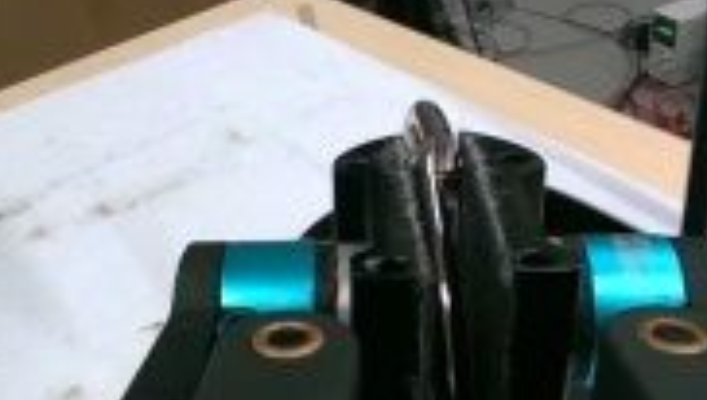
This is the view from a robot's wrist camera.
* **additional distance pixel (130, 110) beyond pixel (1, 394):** 219 millimeters
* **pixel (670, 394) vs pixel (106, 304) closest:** pixel (670, 394)
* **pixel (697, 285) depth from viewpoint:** 85 millimeters
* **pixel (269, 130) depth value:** 553 millimeters
